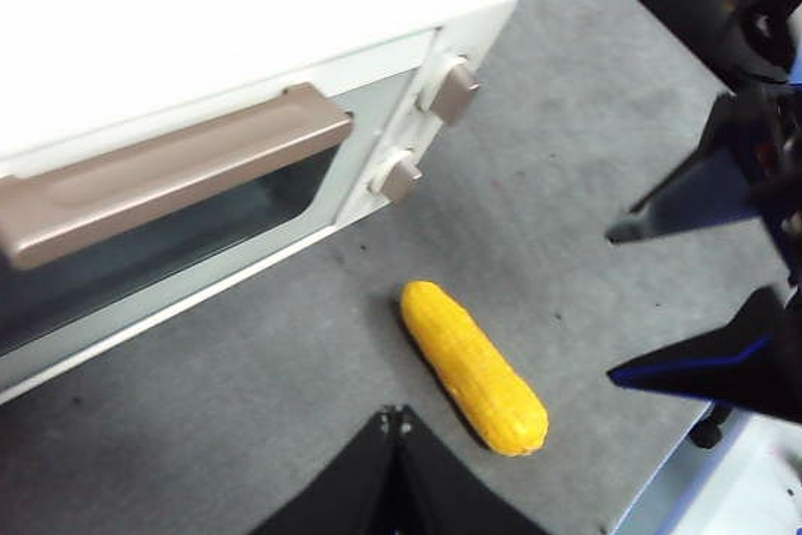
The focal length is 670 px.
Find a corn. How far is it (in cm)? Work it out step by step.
Pixel: (473, 368)
Edge pixels: (404, 284), (534, 451)
Size in pixels = √((534 - 404)² + (451 - 284)²) = 212 px
True size ≈ 13.8 cm
Depth = focal length · true size / size in pixels = 670 · 13.8 / 212 = 43.6 cm
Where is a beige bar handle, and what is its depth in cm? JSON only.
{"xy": [161, 176], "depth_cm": 21.3}
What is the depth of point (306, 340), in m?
0.43
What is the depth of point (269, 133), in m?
0.24
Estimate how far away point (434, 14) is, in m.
0.31
